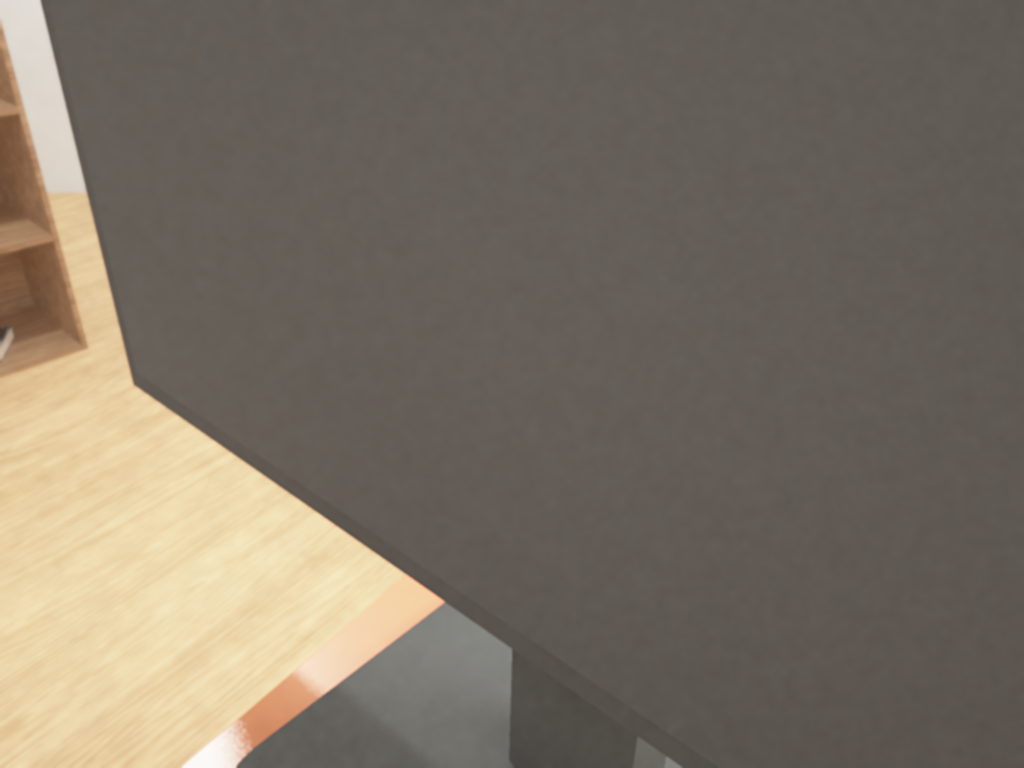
<question>how far is the surface at 459,112 from the surface at 82,36 in real life
Use cm. Format: JSON</question>
<answer>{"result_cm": 20.3}</answer>
<question>How far are the surface at 238,250 and the surface at 985,377 from each other in cm? Format: JSON</question>
<answer>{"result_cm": 25.0}</answer>
<question>What's the depth of the surface at 658,104 in this frame in cm? Format: JSON</question>
<answer>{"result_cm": 17.9}</answer>
<question>Give me the range from the camera to the surface at 666,728. Use cm. Format: JSON</question>
<answer>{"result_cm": 25.6}</answer>
<question>Depth reading at the surface at 82,36 in cm? Format: JSON</question>
<answer>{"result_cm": 33.3}</answer>
<question>Need depth of the surface at 238,250 from the camera. Use cm. Format: JSON</question>
<answer>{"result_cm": 31.6}</answer>
